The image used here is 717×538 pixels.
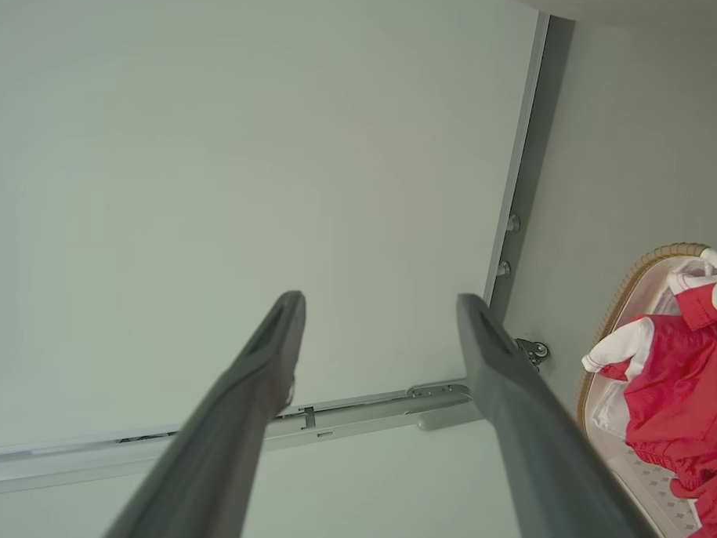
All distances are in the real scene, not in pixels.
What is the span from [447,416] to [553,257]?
15.77 inches

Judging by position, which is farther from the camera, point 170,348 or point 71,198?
point 170,348

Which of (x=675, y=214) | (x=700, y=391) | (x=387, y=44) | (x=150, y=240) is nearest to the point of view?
(x=700, y=391)

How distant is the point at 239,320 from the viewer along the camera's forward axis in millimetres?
760

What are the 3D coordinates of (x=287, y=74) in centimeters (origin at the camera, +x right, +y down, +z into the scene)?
(-10.4, -28.4, 56.2)

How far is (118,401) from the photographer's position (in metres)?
0.80

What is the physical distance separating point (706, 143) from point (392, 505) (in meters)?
0.72

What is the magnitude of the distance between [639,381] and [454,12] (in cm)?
54.0

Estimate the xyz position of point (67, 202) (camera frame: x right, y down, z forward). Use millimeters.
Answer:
(-444, -101, 584)

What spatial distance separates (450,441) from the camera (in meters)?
0.80

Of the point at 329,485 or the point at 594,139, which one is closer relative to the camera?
the point at 594,139

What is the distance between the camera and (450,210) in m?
0.72

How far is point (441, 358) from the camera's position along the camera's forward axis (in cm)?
91.6

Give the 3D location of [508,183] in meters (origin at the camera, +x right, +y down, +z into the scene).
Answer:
(0.279, -0.159, 0.707)

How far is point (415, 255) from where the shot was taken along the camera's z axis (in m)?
0.76

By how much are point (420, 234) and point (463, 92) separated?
10.08 inches

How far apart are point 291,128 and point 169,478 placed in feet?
1.97

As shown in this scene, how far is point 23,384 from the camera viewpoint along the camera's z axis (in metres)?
0.73

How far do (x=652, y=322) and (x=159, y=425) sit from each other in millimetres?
939

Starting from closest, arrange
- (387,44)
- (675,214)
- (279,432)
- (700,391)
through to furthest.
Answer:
(700,391) < (675,214) < (387,44) < (279,432)

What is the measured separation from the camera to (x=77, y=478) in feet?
2.37

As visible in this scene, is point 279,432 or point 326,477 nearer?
point 326,477

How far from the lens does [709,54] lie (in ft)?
1.32
